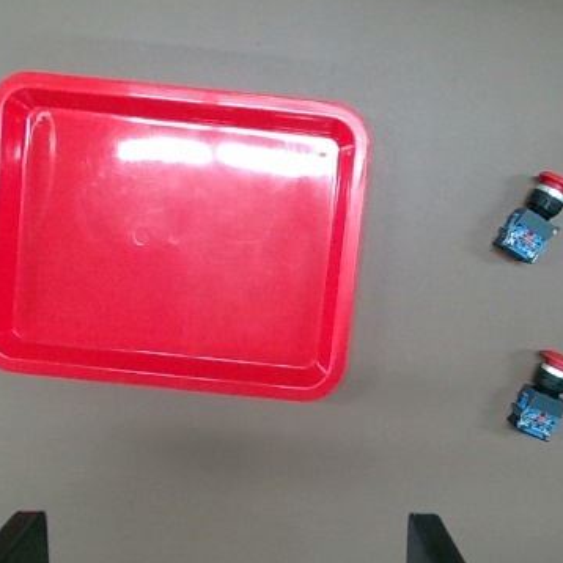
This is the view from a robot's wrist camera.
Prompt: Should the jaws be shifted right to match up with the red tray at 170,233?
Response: no

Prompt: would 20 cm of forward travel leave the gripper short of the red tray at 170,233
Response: yes

